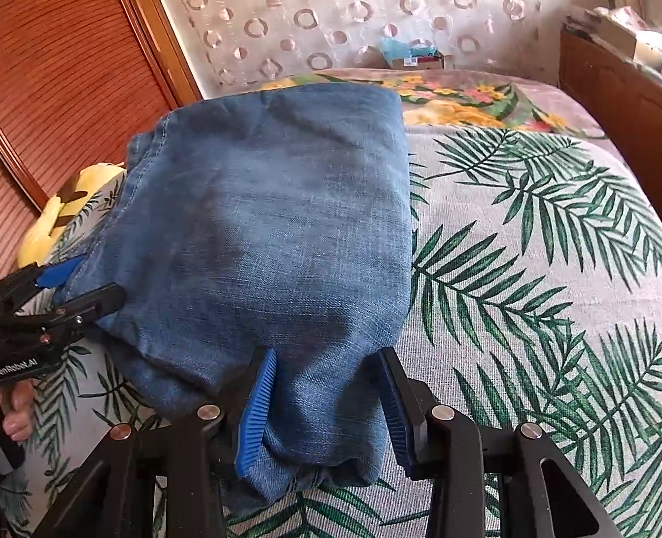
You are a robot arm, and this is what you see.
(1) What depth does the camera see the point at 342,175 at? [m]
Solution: It's 0.160 m away.
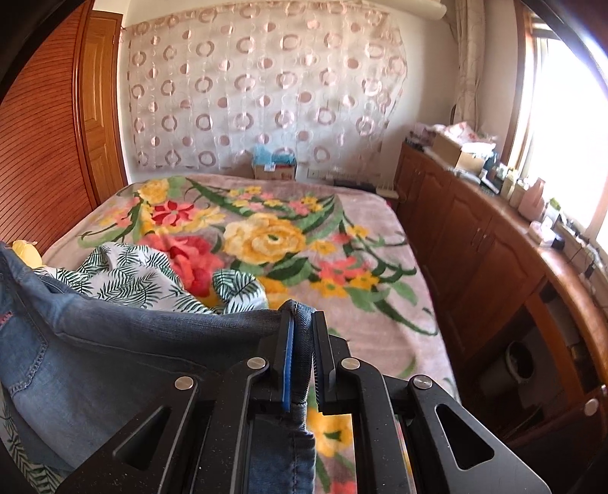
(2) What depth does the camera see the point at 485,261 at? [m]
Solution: It's 0.795 m away.
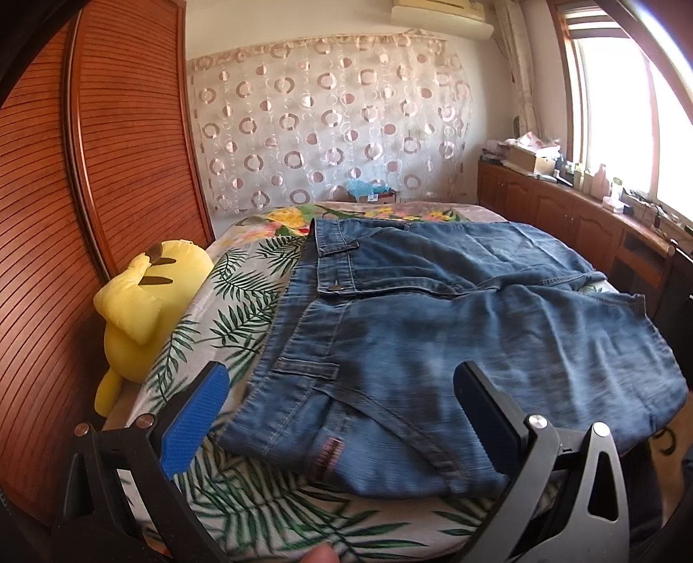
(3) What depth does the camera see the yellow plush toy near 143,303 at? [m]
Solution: It's 0.404 m away.
